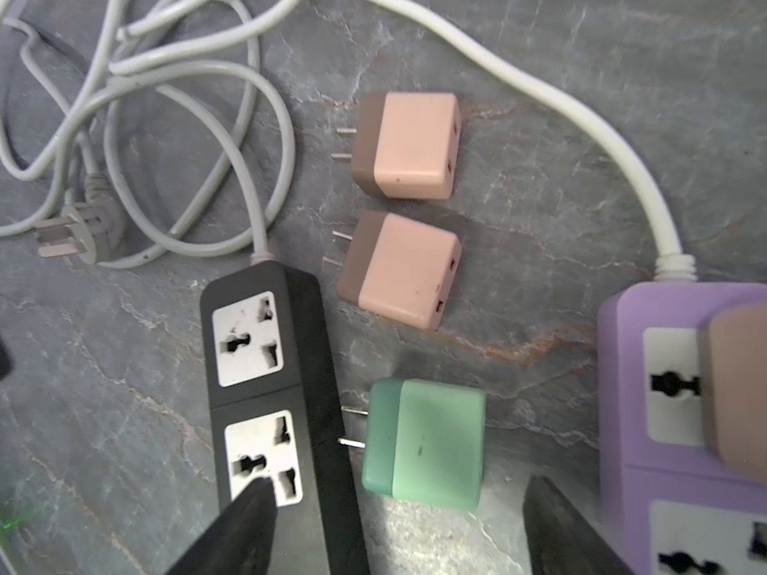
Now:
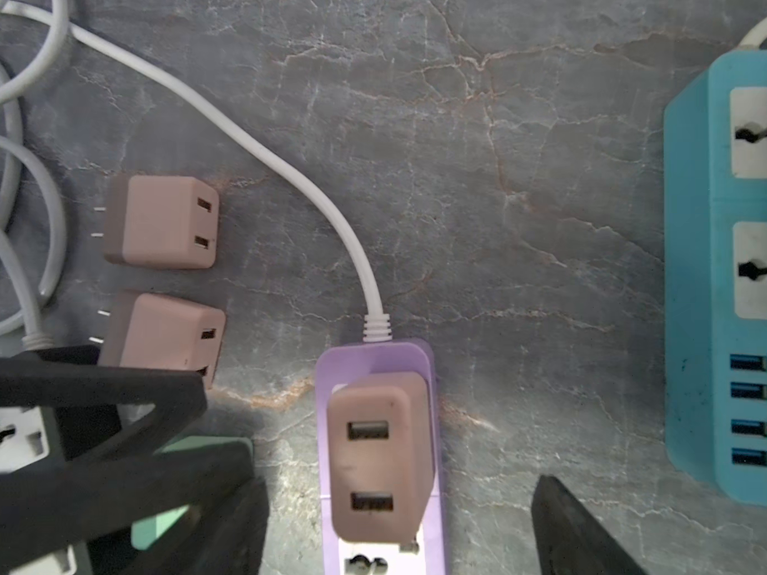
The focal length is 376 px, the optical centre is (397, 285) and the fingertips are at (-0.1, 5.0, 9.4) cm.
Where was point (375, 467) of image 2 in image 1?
out of view
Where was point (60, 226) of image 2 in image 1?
[291, 152]
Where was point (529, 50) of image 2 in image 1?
out of view
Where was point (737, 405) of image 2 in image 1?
out of view
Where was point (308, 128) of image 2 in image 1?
[571, 54]
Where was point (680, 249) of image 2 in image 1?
out of view
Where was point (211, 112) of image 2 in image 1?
[460, 40]
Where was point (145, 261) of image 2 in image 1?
[394, 181]
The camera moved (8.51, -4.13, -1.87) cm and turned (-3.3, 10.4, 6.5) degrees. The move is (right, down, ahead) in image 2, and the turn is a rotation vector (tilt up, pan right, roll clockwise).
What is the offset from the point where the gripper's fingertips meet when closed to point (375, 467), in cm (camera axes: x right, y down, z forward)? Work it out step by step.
In image 1: out of view, so can't triangulate
Depth by eye ~ 10.6 cm
Right of the camera ~ -0.6 cm
Down from the camera ~ 4.8 cm
From the fingertips = (right, down, depth) - fingertips = (-0.6, 4.8, 10.6) - (-0.1, 5.0, 9.4) = (-0.5, -0.2, 1.2) cm
If I closed now, would that point be between the fingertips? maybe
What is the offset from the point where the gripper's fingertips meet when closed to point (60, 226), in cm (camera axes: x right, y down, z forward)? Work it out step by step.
In image 1: (291, 152)
Lens distortion: small
With the camera's turn undone = (291, 152) rotated by (3.3, -10.4, -6.5) degrees = (191, 134)
Disparity in x = 191 - 60 = 131 px
Pixels from centre = 191 - 397 = -206 px
Depth = (focal length * move right - pixels from centre * move ahead) / disparity = (376 * 8.51 - (-206) * (-1.87)) / 131 = (3199.76 - 385.22) / 131 = 2814.54 / 131 = 21.5 cm
Right of the camera ~ -19.3 cm
Down from the camera ~ -3.2 cm
From the fingertips = (right, down, depth) - fingertips = (-19.3, -3.2, 21.5) - (-0.1, 5.0, 9.4) = (-19.2, -8.2, 12.1) cm
If I closed now, would that point be between the fingertips? no
